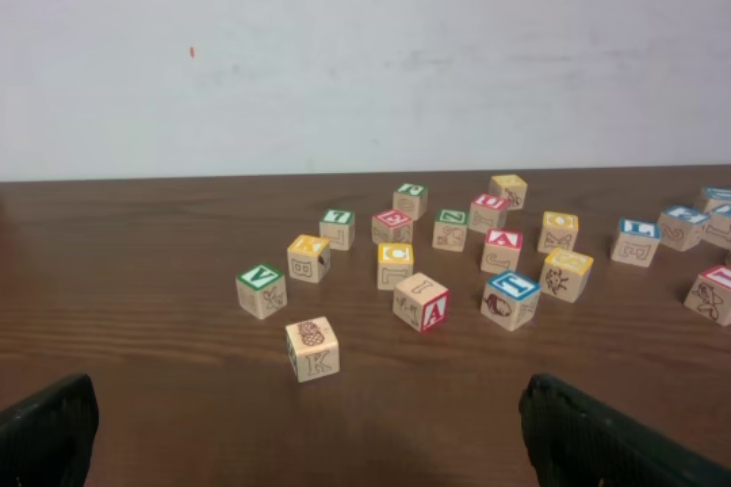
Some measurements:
Reading this photo right to left, which comes first, the pale block at (309, 256) or the yellow block at (567, 259)? the yellow block
Is the yellow block at (567, 259) in the direction the gripper goes when it moves left in the camera image? no
